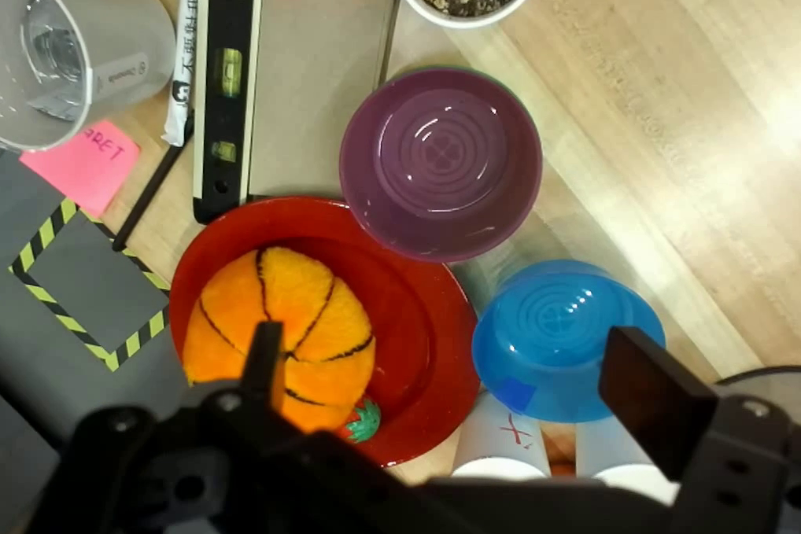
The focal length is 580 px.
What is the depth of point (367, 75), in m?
0.371
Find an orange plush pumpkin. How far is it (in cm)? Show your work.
Location: (274, 285)
Edge pixels: (199, 297), (370, 371)
Span in pixels = √((370 - 199)² + (371 - 297)²) = 186 px
Real span ≈ 13.3 cm
Distance from the camera = focal length × real span / span in pixels = 580 × 13.3 / 186 = 41.5 cm
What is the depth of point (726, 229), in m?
0.371
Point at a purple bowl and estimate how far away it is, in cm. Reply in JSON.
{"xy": [442, 145], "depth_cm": 38.3}
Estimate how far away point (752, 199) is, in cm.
35.9
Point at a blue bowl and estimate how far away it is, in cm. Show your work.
Location: (557, 305)
Edge pixels: (511, 408), (611, 278)
Span in pixels = √((611 - 511)² + (408 - 278)²) = 164 px
Real span ≈ 11.6 cm
Distance from the camera = focal length × real span / span in pixels = 580 × 11.6 / 164 = 41.0 cm
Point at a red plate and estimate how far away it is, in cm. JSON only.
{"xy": [424, 381], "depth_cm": 48.0}
